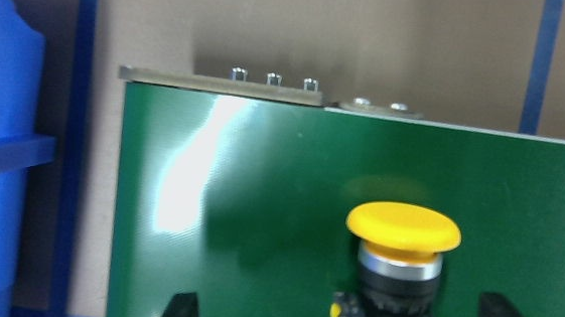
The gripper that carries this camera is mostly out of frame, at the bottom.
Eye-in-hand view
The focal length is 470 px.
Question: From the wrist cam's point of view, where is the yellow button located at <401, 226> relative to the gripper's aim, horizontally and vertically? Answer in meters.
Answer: 0.023 m right; 0.021 m up

